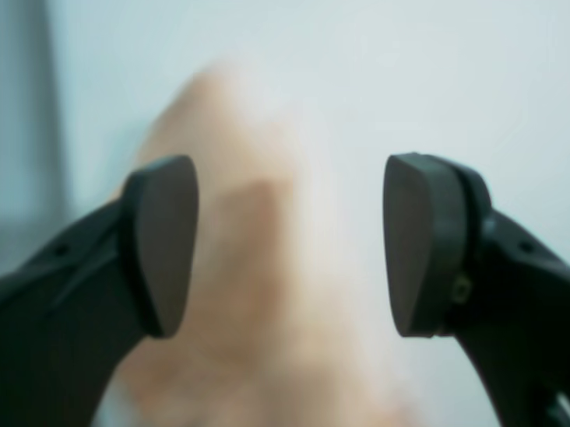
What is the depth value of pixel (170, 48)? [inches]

I'd estimate 10.2 in.

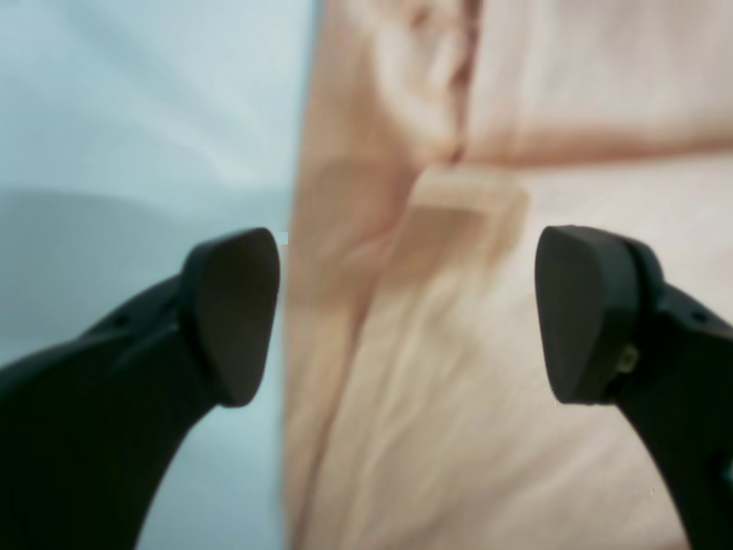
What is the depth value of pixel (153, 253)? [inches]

I'd estimate 6.7 in.

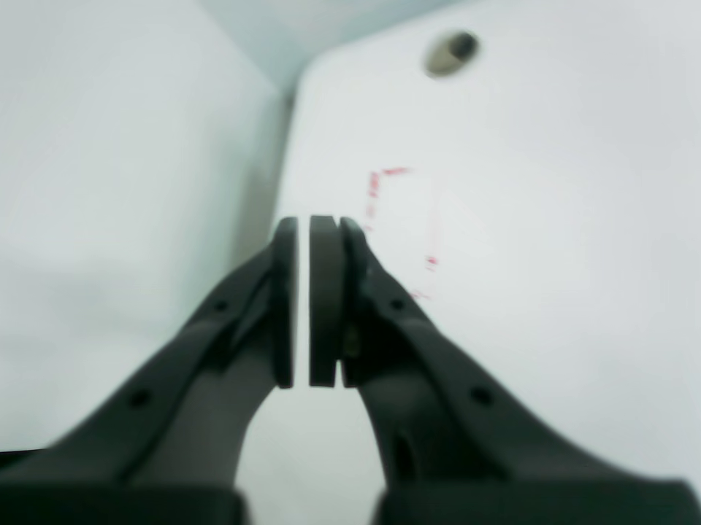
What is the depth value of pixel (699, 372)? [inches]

I'd estimate 11.7 in.

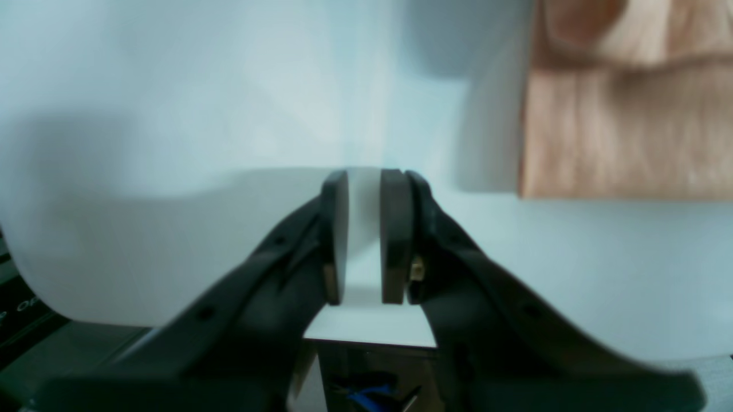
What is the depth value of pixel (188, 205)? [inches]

I'd estimate 5.9 in.

